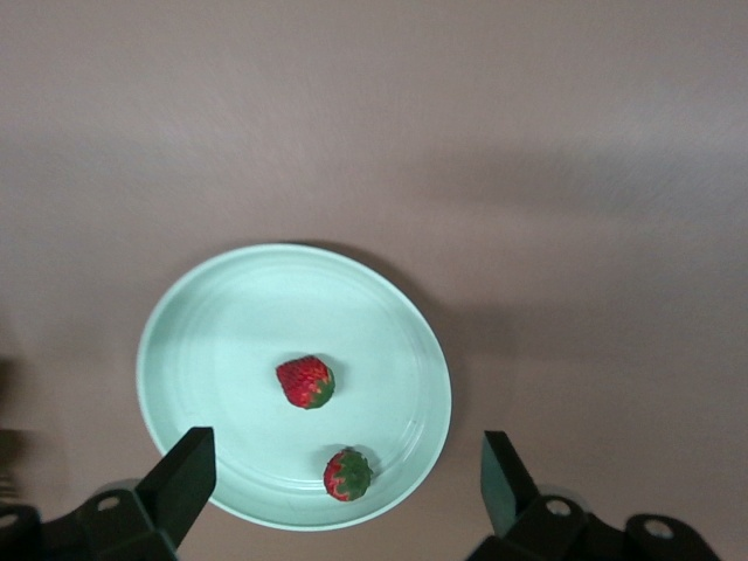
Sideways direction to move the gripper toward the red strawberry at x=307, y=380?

left

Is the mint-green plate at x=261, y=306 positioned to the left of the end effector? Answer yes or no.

yes

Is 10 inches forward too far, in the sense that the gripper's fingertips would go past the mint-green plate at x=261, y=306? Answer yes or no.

yes

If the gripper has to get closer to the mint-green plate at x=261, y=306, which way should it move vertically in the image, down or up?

up

